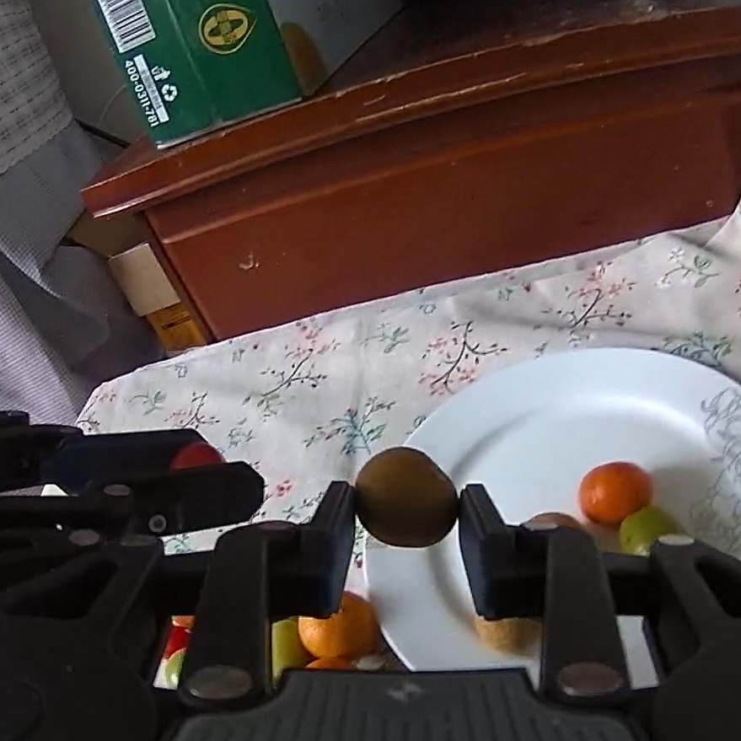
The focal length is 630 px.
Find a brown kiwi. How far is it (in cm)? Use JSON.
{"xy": [409, 510], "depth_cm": 13.9}
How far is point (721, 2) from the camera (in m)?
0.286
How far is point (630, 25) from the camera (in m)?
0.295
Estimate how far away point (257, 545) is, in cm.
9.2
